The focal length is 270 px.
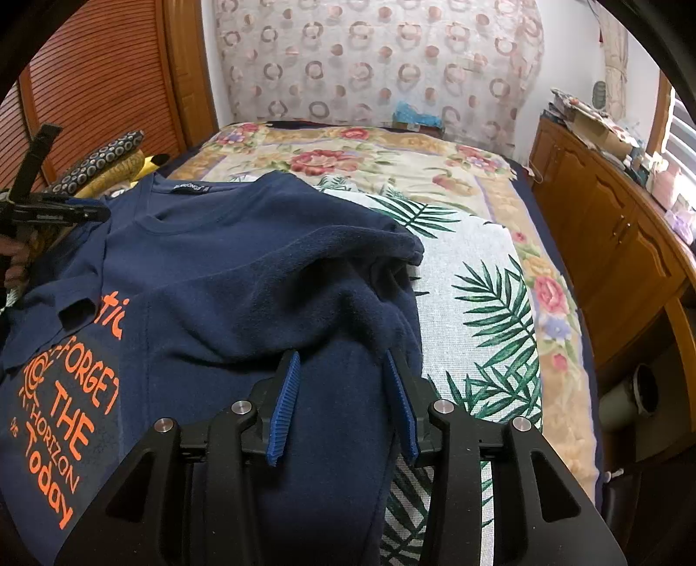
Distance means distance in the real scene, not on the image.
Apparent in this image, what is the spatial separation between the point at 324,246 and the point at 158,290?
10.8cm

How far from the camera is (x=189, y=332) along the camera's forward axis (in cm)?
12.7

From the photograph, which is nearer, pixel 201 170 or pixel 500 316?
pixel 500 316

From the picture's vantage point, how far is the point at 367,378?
111 mm

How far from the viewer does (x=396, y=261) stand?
148mm

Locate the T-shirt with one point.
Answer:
(239, 261)

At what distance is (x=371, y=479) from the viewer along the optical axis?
0.281ft

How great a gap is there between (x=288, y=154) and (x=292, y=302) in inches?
39.55

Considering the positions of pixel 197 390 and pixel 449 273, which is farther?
pixel 449 273

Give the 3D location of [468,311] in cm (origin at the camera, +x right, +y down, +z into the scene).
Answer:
(7.7, 1.3, 14.7)

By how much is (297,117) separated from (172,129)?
104.3cm

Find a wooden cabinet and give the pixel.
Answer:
[609,243]

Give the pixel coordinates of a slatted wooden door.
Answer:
[100,87]

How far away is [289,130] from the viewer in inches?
43.63

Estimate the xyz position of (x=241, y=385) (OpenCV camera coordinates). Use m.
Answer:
(-0.048, 0.047, 0.118)

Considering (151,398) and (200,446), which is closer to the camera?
(200,446)

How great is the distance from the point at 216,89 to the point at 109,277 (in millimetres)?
2256

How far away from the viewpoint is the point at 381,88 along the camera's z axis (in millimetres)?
1407

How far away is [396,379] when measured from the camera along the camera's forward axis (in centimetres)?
9.4

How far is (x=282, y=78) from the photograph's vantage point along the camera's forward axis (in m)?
1.454
